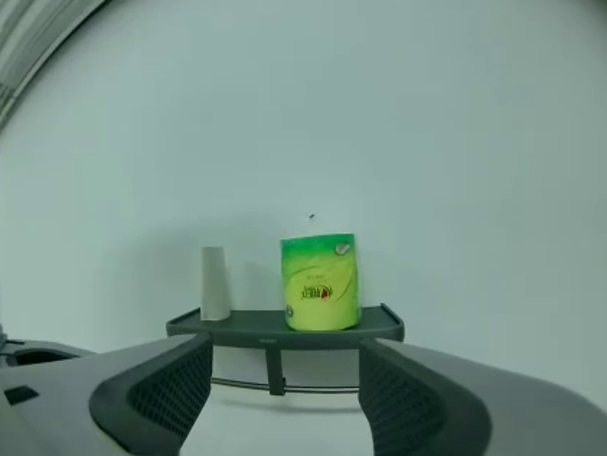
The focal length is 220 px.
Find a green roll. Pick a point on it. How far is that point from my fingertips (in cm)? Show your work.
Where the fingertips would meet: at (266, 324), depth ≈ 10.7 cm
Green roll: at (320, 264), depth ≈ 22.0 cm
Ahead = object depth - fingertip depth = 22.0 - 10.7 = 11.3 cm
Right of the fingertips ≈ 4.9 cm
Down from the fingertips ≈ -0.9 cm
Distance = √(ahead² + right² + down²) = √(11.3² + 4.9² + (-0.9)²) = 12.3 cm
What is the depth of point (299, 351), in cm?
29.8
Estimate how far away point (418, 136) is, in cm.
29.6
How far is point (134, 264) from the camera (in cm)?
39.0
